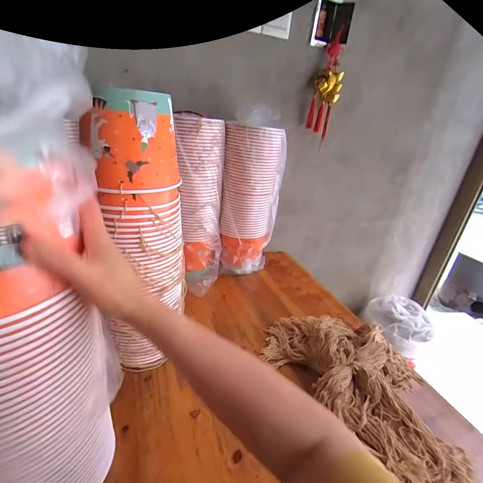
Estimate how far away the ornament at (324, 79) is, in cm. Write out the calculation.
Opposite edges: (342, 27), (314, 132)
Actual size ≈ 34.8 cm
Size in pixels = sqrt((342 - 314)^2 + (132 - 27)^2) = 109 px
Focal length ≈ 270 px
Distance from the camera = focal length * actual size / size in pixels = 270 * 34.8 / 109 = 86.2 cm
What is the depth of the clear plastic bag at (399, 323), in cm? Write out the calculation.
Opposite edges: (372, 299), (424, 349)
Actual size ≈ 33.3 cm
Size in pixels = sqrt((424 - 372)^2 + (349 - 299)^2) = 72 px
Distance from the camera = focal length * actual size / size in pixels = 270 * 33.3 / 72 = 124.9 cm
